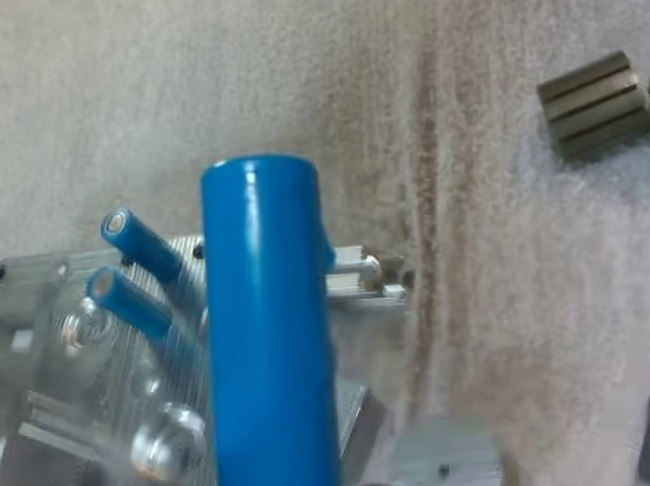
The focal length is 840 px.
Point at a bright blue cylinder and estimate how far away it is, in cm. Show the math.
Pixel: (111, 288)
Edges: (120, 317), (140, 289)
Apparent size = √((140 − 120)² + (317 − 289)²) = 34 px
Actual size ≈ 1.7 cm
Depth = focal length × actual size ÷ apparent size = 840 × 1.7 ÷ 34 = 42.0 cm
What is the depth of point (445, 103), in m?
0.465
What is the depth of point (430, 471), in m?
0.361
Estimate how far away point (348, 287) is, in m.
0.424
